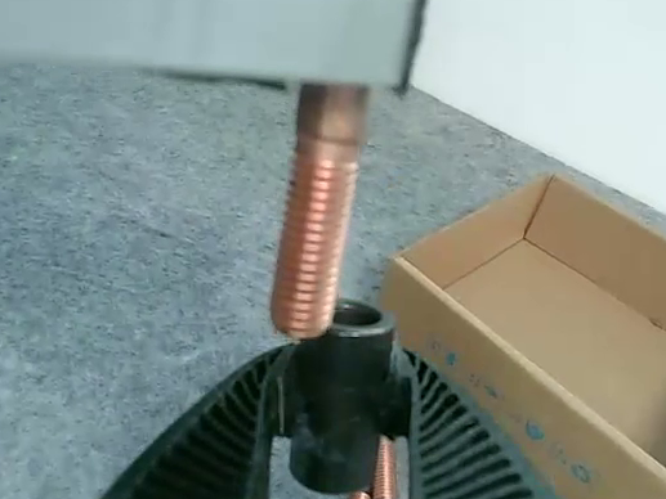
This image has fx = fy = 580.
Roughly how much farther back than the surface at (x=278, y=414) is the surface at (x=137, y=309)? The surface at (x=137, y=309) is 17.7 cm farther back.
Work out how far the surface at (x=470, y=180) is from the camera's viewpoint. It's about 42.7 cm away.
Which lies at a shorter distance from the camera: the surface at (x=653, y=3) or the surface at (x=74, y=457)? The surface at (x=74, y=457) is closest.
From where the camera stands, is the surface at (x=653, y=53) or the surface at (x=287, y=241) closer? The surface at (x=287, y=241) sits closer.
